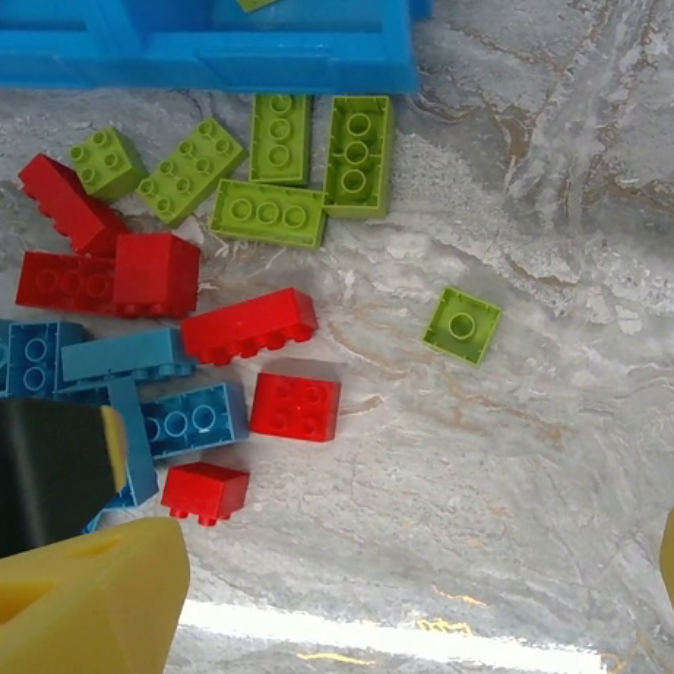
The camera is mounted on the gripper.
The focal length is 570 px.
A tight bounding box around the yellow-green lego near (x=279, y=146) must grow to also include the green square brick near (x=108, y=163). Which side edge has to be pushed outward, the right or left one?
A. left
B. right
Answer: A.
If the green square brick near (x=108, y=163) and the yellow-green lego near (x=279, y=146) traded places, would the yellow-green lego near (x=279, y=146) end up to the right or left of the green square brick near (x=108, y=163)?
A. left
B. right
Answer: A.
